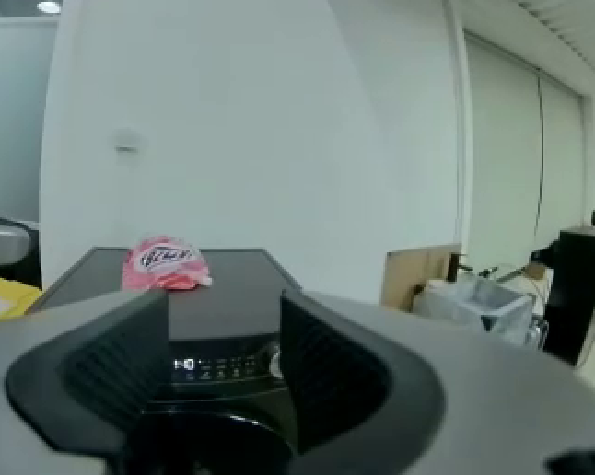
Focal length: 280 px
<question>Length of the straight line joining the dial seen at (268, 361) and the spot at (115, 35) in meters? A rough figure will do. Just the number.</question>
<answer>1.31</answer>
<question>Estimate how far from the lens the spot at (277, 205) is. I need it in meters. A rough figure will do. Just the number.</question>
<answer>1.28</answer>
<question>Please tell me the depth of the dial seen at (268, 361) as seen from the camera. I need it in meters. A rough figure will do. Just the number.</question>
<answer>0.53</answer>
<question>For this image, determine the depth of the spot at (356, 208). I need it in meters. A rough figure will do. Just the number.</question>
<answer>1.46</answer>
<question>how much farther is the spot at (115, 35) compared to the spot at (142, 271)
I need it in meters. A rough figure will do. Just the number.</question>
<answer>0.15</answer>
<question>If you measured straight from the spot at (356, 208) to the spot at (229, 69) with a ruler, what would you get in meters? A rough figure will do. Just the number.</question>
<answer>0.93</answer>
<question>The spot at (52, 26) from the spot at (303, 21), distance in meters? A rough figure will do. Just the number.</question>
<answer>1.43</answer>
